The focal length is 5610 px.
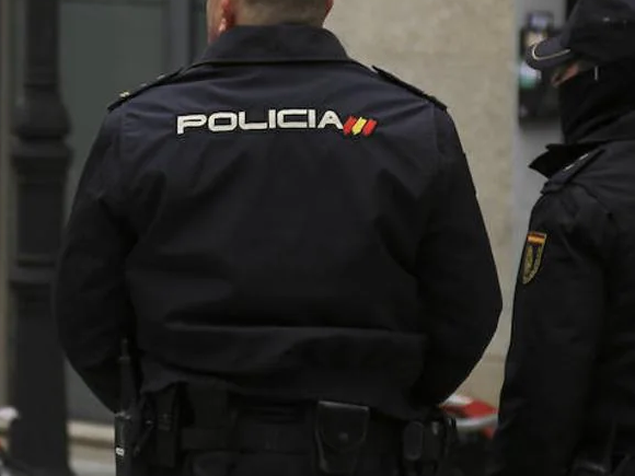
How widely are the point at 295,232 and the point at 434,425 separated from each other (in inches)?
20.4

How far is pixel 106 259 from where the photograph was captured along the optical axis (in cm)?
964

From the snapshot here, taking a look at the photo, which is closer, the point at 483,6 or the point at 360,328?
the point at 360,328

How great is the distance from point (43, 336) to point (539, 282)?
35.6 ft

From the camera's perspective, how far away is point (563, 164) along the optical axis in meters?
10.7

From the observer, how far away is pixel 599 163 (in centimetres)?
1047

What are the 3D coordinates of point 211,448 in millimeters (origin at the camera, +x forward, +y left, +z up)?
(9388, 177, -352)

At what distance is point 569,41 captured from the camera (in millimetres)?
10638

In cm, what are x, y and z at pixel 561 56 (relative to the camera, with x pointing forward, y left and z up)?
(1071, -46, 35)

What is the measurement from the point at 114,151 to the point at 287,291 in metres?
0.44

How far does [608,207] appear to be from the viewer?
10260mm

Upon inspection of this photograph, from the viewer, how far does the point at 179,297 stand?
31.1 ft

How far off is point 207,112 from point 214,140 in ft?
0.25

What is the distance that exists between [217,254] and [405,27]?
14197 millimetres

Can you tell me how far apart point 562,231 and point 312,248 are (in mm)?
953

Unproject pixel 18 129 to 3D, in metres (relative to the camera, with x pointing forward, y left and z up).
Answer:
(20.84, 1.11, 0.40)

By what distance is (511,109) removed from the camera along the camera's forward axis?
76.5 ft

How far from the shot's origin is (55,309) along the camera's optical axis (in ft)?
32.3

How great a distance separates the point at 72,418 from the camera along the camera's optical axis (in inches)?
1047

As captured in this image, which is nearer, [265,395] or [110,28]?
[265,395]

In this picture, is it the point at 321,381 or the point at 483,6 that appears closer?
the point at 321,381
